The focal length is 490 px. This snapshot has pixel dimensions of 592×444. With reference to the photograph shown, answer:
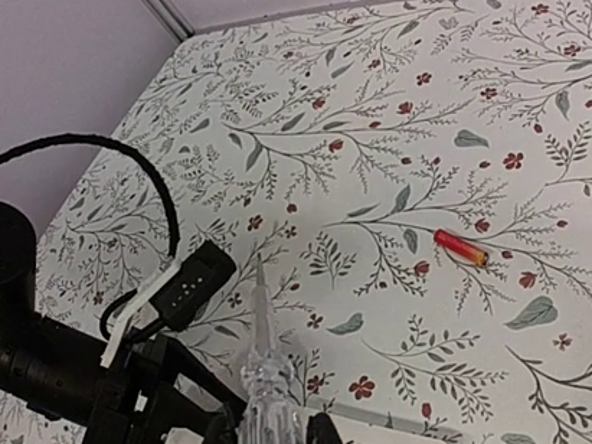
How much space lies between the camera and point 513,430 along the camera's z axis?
0.251 metres

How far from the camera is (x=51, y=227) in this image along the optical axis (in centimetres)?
67.2

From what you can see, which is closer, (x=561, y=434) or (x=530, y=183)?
(x=561, y=434)

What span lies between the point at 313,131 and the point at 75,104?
45.7 cm

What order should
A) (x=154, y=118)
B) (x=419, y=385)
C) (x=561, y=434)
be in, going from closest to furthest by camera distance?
(x=561, y=434) < (x=419, y=385) < (x=154, y=118)

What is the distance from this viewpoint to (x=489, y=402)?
268mm

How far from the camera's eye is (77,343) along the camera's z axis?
264 millimetres

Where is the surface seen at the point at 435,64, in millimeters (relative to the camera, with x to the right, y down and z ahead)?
(138, -152, 452)

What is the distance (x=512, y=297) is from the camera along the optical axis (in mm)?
296

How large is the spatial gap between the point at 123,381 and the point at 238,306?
0.176 meters

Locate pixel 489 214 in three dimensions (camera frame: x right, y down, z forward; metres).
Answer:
(0.139, -0.004, 0.338)

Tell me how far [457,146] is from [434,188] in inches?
1.71

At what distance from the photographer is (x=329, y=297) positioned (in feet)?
1.213

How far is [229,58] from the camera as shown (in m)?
0.676

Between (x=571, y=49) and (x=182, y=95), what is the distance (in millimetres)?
519

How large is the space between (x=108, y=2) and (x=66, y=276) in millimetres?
478

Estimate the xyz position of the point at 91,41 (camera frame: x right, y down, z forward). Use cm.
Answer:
(-34.0, -29.8, 73.1)

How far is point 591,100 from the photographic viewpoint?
0.338 meters

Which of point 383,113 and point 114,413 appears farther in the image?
point 383,113

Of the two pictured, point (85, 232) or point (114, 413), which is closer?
point (114, 413)

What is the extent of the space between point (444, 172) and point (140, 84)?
62.4cm

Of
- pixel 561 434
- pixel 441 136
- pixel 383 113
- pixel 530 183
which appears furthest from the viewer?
pixel 383 113

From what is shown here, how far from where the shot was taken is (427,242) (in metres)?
0.352
